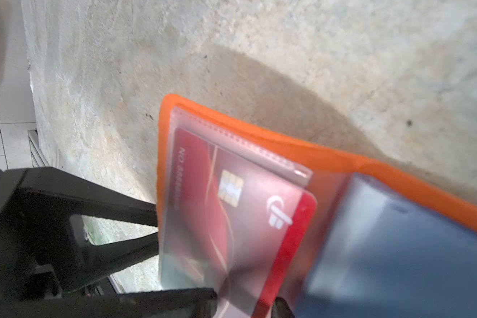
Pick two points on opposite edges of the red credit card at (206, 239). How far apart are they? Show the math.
Physical size ≈ 5.5 cm
Edges: (164, 219), (284, 276)
Size in pixels = √((284 − 164)² + (276 − 219)²) = 133 px
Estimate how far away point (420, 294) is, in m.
0.06
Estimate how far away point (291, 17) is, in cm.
8.2
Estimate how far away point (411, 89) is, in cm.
6.4
